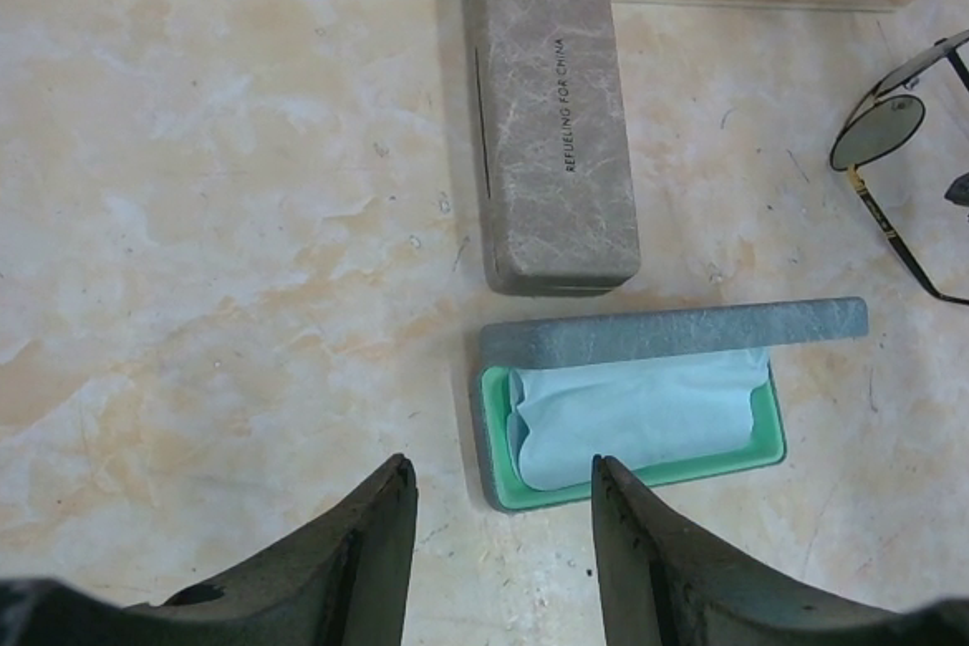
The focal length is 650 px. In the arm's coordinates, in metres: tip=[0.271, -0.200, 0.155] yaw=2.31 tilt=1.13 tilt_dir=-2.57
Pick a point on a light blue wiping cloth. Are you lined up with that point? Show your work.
Light blue wiping cloth: at (666, 409)
Where the gripper would land, going straight down: (401, 505)
Gap right in the image ≈ 0.131 m
Gap up in the image ≈ 0.049 m
Image right, in the arm's axes = (cos(yaw), sin(yaw)) = (cos(2.31), sin(2.31)) = (-0.674, 0.739)
Image up, in the arm's axes = (-sin(yaw), cos(yaw)) = (-0.739, -0.674)
Move = gap right × image right + gap up × image up = 0.131 × (-0.674, 0.739) + 0.049 × (-0.739, -0.674) = (-0.125, 0.064) m
New position = tip + move = (0.271, -0.200) + (-0.125, 0.064) = (0.146, -0.136) m
Distance to move = √((-0.125)² + 0.064²) = 0.140 m
Lined up (within 0.02 m)? 0.140 ≥ 0.02, so no
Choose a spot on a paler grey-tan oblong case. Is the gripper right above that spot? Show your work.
Paler grey-tan oblong case: at (560, 231)
Where the gripper would land, going straight down: (401, 505)
Gap right in the image ≈ 0.060 m
Gap up in the image ≈ 0.119 m
Image right, in the arm's axes = (cos(yaw), sin(yaw)) = (cos(2.31), sin(2.31)) = (-0.674, 0.739)
Image up, in the arm's axes = (-sin(yaw), cos(yaw)) = (-0.739, -0.674)
Move = gap right × image right + gap up × image up = 0.060 × (-0.674, 0.739) + 0.119 × (-0.739, -0.674) = (-0.128, -0.036) m
New position = tip + move = (0.271, -0.200) + (-0.128, -0.036) = (0.143, -0.236) m
Distance to move = √((-0.128)² + (-0.036)²) = 0.133 m
Lined up (within 0.02 m)? 0.133 ≥ 0.02, so no
